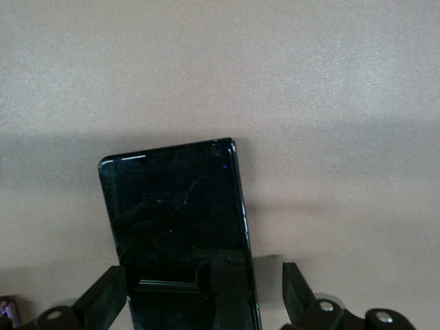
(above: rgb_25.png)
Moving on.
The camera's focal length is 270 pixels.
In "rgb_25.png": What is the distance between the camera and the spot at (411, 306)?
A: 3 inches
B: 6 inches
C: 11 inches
B
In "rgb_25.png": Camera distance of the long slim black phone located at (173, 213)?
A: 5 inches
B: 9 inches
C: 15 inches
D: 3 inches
A
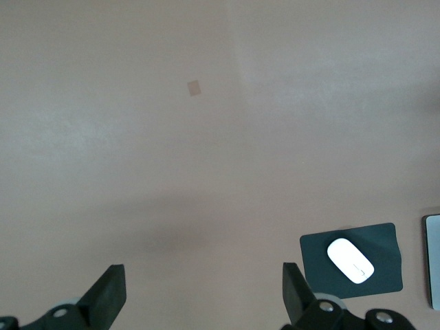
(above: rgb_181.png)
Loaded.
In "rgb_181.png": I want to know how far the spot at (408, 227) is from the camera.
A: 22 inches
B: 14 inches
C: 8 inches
A
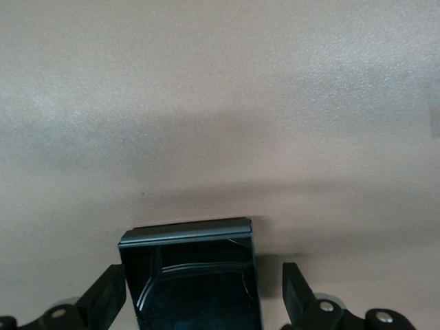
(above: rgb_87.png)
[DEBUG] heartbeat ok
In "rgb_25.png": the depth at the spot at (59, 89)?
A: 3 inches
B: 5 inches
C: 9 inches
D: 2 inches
B
